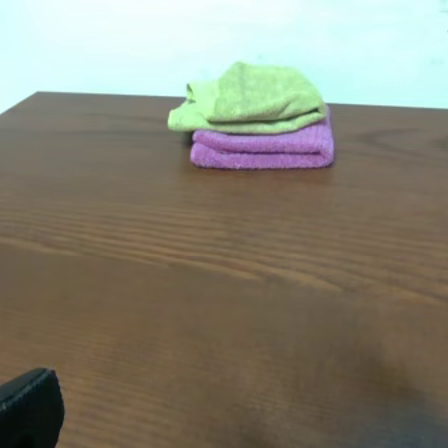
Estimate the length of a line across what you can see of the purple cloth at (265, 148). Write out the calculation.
True span ≈ 14.8 cm
Opposite edges: (190, 157), (332, 140)
Apparent span = sqrt((332 - 190)^2 + (157 - 140)^2) = 143 px
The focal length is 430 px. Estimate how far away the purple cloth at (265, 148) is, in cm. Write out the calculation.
Depth = focal length * true span / apparent span = 430 * 14.8 / 143 = 44.5 cm
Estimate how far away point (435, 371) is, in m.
0.264
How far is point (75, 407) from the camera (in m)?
0.259
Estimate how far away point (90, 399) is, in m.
0.262
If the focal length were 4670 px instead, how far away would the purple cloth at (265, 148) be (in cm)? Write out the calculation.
Depth = focal length * true span / apparent span = 4670 * 14.8 / 143 = 483.3 cm
